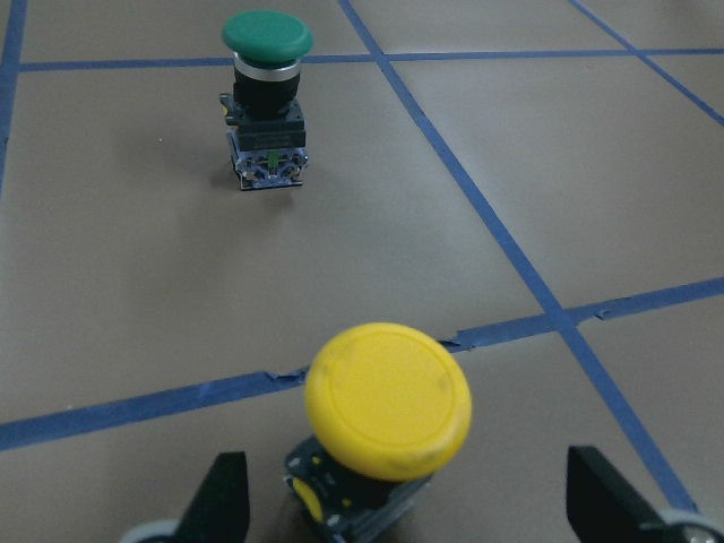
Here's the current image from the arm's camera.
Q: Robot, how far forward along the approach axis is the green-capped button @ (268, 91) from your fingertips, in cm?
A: About 8.5 cm.
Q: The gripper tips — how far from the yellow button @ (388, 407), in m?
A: Estimated at 0.053 m.
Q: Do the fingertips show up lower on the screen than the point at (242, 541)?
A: No.
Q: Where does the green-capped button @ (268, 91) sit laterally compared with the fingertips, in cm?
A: Close to 5.5 cm to the left.
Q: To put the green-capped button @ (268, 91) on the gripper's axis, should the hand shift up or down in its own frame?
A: Move the gripper up.
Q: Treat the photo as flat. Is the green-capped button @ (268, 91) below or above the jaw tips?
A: In the photo, the green-capped button @ (268, 91) is above the jaw tips.
